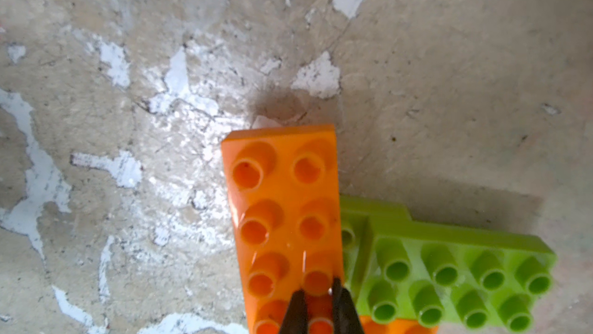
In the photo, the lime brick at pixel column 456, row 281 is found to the right of the gripper.
